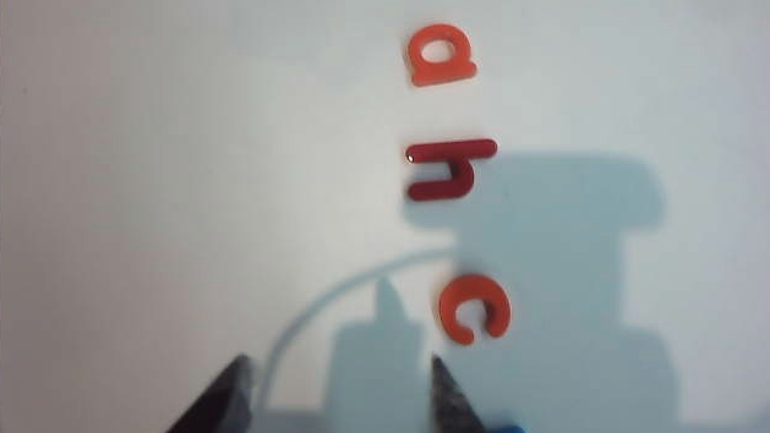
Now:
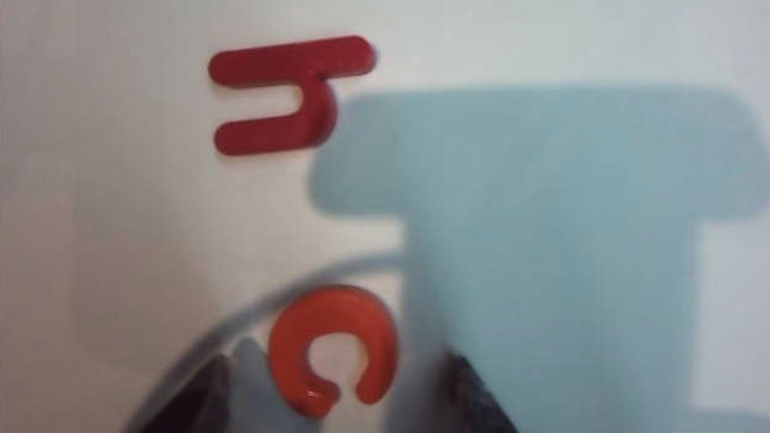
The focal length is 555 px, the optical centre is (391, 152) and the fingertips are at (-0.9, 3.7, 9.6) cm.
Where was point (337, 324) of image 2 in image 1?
[476, 294]
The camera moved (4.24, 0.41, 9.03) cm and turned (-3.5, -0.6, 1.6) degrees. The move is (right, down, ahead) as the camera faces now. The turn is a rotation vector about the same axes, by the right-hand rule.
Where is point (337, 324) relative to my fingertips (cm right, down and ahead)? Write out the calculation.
Same point in image 1: (476, 294)
Lens distortion: small
Corrected for the turn = (476, 294) rotated by (3.5, 0.6, -1.6) degrees = (484, 256)
Disparity in x = 484 − 337 = 147 px
Pixels from centre = 484 − 391 = 93 px
Depth = (focal length × move right − pixels from centre × move ahead) ÷ disparity = (555 × 4.24 − 93 × 9.03) ÷ 147 = (2353.2 − 839.79) ÷ 147 = 1513.41 ÷ 147 = 10.3 cm
Right of the camera = (x − centre x) × depth ÷ focal length = (337 − 391) × 10.3 ÷ 555 = -1.0 cm
Down from the camera = (y − centre y) × depth ÷ focal length = (324 − 152) × 10.3 ÷ 555 = 3.2 cm
From the fingertips = (right, down, depth) − fingertips = (-1.0, 3.2, 10.3) − (-0.9, 3.7, 9.6) = (-0.1, -0.5, 0.7) cm
Would closing now pinch that exact spot? maybe
